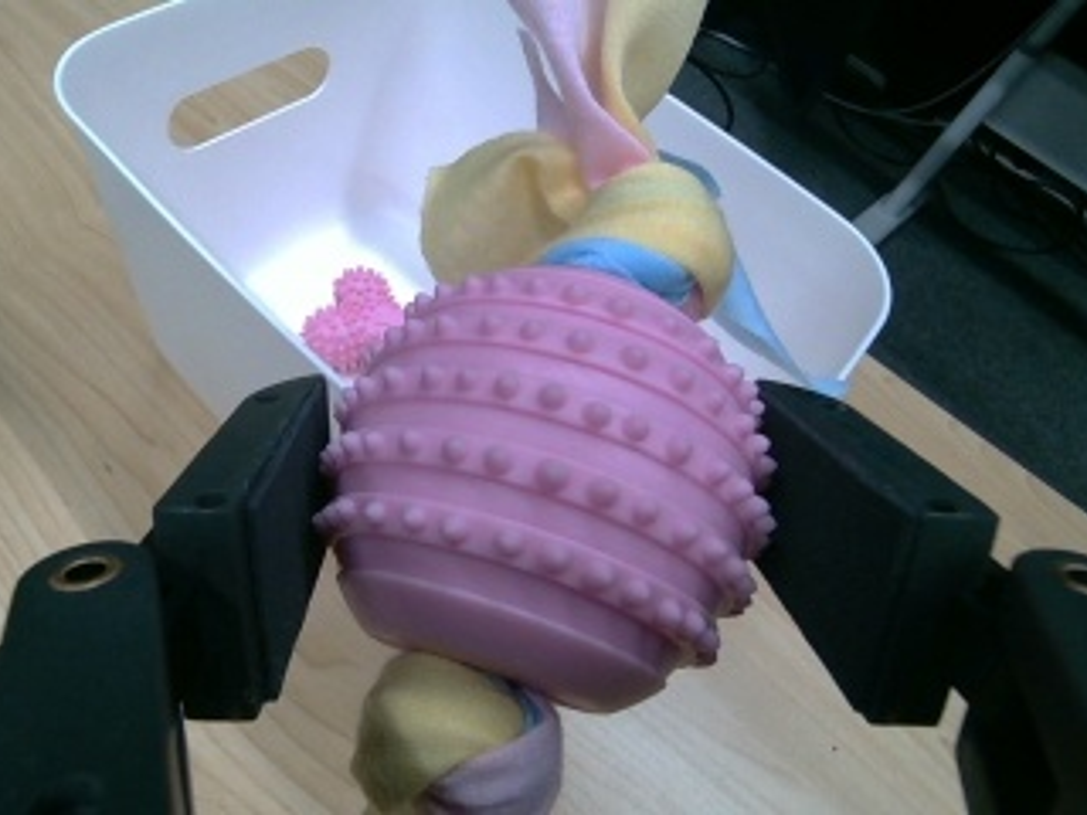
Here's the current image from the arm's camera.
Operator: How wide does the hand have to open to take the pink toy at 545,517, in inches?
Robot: I'd say 2.1 inches.
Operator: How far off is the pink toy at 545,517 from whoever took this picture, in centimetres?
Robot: Roughly 7.6 centimetres.
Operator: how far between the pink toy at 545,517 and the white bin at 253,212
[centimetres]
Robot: It's about 33.1 centimetres.
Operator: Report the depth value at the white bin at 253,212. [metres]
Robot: 0.365 metres.
